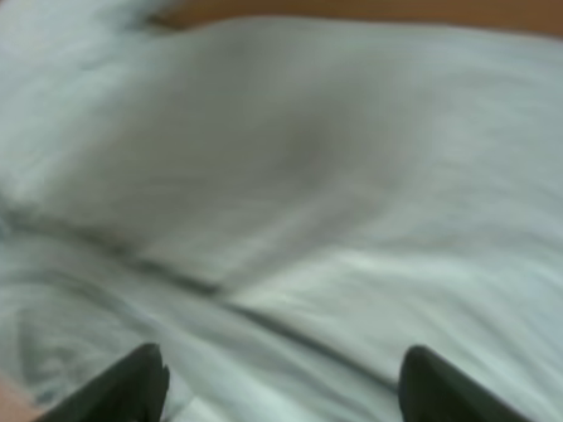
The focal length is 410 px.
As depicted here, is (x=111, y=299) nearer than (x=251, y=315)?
No

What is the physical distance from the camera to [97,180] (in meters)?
0.314

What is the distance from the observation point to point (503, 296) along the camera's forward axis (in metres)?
0.197

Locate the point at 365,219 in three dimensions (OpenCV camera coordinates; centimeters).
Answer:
(4.8, 0.5, 23.0)

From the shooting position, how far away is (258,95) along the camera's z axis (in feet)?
0.899

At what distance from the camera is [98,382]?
2.83 inches

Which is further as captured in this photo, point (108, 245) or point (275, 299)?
point (108, 245)

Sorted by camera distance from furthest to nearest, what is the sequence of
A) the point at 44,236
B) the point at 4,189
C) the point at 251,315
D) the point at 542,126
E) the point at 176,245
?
the point at 4,189 > the point at 44,236 > the point at 176,245 > the point at 251,315 > the point at 542,126

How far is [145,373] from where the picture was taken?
0.270 ft

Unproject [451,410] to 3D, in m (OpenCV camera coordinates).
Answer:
(0.029, 0.034, 0.069)

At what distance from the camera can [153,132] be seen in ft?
0.991

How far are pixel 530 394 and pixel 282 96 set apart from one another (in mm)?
212

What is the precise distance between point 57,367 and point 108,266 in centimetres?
8.3

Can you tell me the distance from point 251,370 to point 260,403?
1.8cm

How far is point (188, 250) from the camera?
0.270 meters

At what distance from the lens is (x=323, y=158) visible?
24.8cm

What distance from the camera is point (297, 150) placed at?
255 mm

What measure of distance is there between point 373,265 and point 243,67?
0.161 meters

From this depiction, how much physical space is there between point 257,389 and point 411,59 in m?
0.210

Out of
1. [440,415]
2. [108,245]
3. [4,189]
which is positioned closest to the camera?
[440,415]

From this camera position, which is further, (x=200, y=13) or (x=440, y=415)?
(x=200, y=13)

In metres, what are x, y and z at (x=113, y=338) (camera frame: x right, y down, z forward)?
(-0.115, 0.087, 0.279)

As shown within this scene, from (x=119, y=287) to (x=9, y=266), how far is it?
11.8 centimetres
